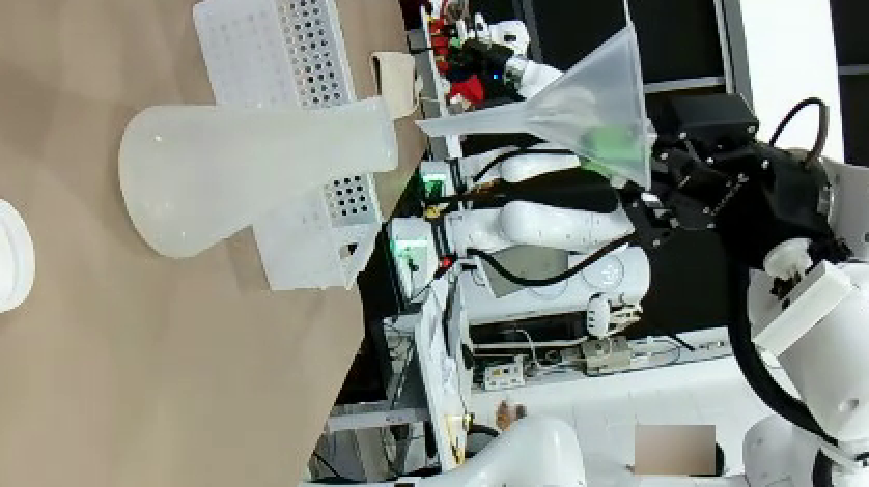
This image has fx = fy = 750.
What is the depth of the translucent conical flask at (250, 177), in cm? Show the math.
True span: about 15.1 cm
Opposite edges: (121, 183), (364, 173)
Apparent span = sqrt((364 - 121)^2 + (183 - 173)^2) = 243 px
Depth = focal length * true span / apparent span = 750 * 15.1 / 243 = 46.6 cm
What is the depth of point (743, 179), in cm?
44.8
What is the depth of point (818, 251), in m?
0.436
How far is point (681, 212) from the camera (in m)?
0.481
